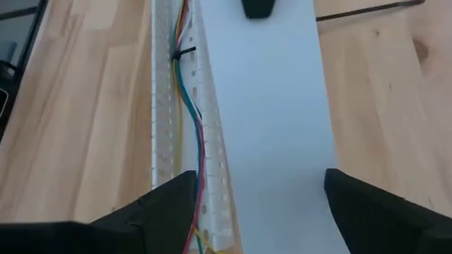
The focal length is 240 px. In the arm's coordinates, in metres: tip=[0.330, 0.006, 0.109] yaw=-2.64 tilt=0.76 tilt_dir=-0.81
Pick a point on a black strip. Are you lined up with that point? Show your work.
Black strip: pixel (332, 17)
Spot straight below the gripper: (265, 180)
Gap right in the picture ~ 0.067 m
Gap up in the picture ~ 0.193 m
Picture right, in the arm's axes = (cos(yaw), sin(yaw)) = (cos(-2.64), sin(-2.64)) = (-0.877, -0.481)
Picture up, in the arm's axes = (-sin(yaw), cos(yaw)) = (0.481, -0.877)
Move = gap right * picture right + gap up * picture up = 0.067 * (-0.877, -0.481) + 0.193 * (0.481, -0.877) = (0.034, -0.201) m
New position = tip + move = (0.330, 0.006) + (0.034, -0.201) = (0.364, -0.195) m
Distance to move = sqrt(0.034**2 + (-0.201)**2) = 0.204 m
Lined up (within 0.02 m)? 0.204 >= 0.02, so no
